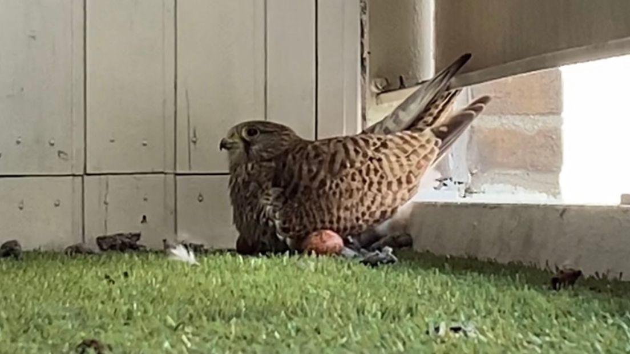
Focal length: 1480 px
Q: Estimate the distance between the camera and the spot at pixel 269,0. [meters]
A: 1.57
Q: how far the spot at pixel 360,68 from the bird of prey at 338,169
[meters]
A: 0.28
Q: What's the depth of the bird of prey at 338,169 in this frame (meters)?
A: 1.34
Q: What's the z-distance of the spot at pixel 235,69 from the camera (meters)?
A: 1.56
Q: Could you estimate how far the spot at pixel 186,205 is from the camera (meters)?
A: 1.55
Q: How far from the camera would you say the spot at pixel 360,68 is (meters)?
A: 1.59
